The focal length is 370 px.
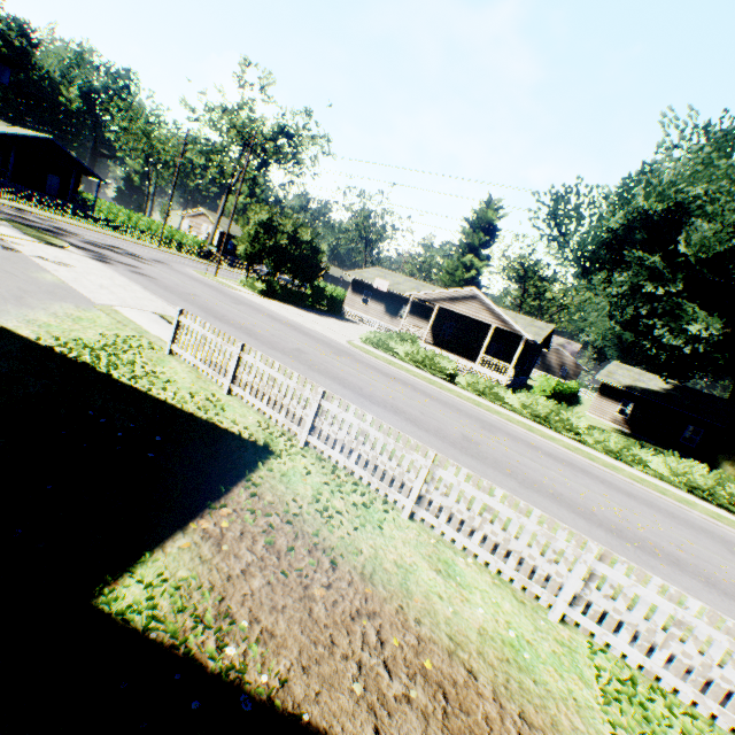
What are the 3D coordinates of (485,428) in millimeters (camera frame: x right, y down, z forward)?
(4727, 2467, 14758)

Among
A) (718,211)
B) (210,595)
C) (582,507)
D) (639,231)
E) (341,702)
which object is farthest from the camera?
(639,231)

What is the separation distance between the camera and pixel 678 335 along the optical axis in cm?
1780

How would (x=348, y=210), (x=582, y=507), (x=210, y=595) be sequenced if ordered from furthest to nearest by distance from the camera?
(x=348, y=210) > (x=582, y=507) > (x=210, y=595)

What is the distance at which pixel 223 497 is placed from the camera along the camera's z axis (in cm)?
518

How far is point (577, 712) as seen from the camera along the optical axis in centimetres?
396

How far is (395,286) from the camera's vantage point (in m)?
39.0

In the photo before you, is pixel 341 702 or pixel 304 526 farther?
pixel 304 526

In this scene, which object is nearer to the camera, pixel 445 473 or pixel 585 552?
pixel 585 552

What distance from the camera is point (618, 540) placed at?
888 cm

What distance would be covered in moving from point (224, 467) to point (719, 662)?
8.11 metres

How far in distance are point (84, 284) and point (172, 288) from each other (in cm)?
579

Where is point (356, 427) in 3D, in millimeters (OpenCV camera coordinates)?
(-207, 1141, 6957)

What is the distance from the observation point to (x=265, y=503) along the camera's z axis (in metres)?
5.35

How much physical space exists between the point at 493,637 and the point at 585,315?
83.4 m

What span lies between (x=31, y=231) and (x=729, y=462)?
39285 millimetres

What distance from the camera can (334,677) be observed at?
339cm

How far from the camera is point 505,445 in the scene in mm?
13539

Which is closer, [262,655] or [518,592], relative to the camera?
[262,655]

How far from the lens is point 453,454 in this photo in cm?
1049

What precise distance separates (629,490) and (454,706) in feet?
44.9

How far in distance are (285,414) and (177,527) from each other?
11.9 feet

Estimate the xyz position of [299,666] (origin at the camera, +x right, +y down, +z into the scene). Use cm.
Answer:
(-63, 274, 336)
